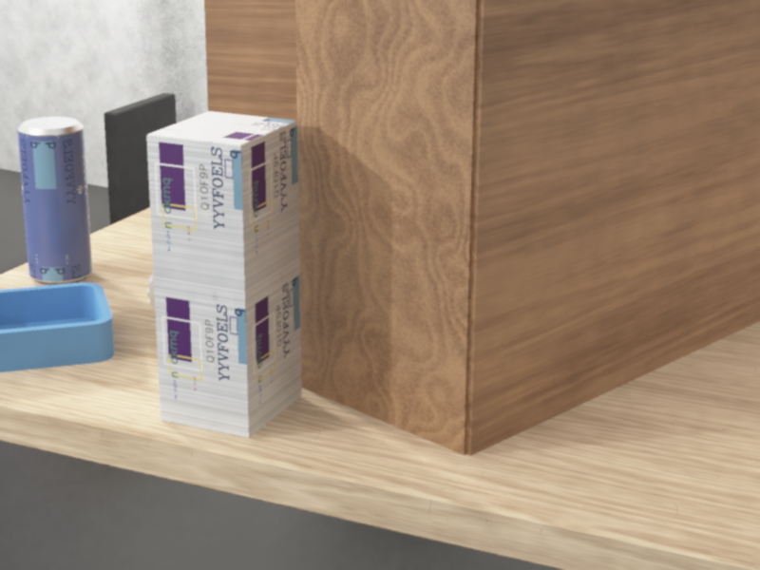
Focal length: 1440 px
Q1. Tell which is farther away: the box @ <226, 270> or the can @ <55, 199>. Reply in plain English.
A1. Ranking the box @ <226, 270> and the can @ <55, 199> by depth, the farther comes out as the can.

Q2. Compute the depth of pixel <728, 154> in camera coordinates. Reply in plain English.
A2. The z-distance from the camera to pixel <728, 154> is 1045 mm.

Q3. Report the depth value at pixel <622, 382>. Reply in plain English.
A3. Seen from the camera, pixel <622, 382> lies at a depth of 1016 mm.

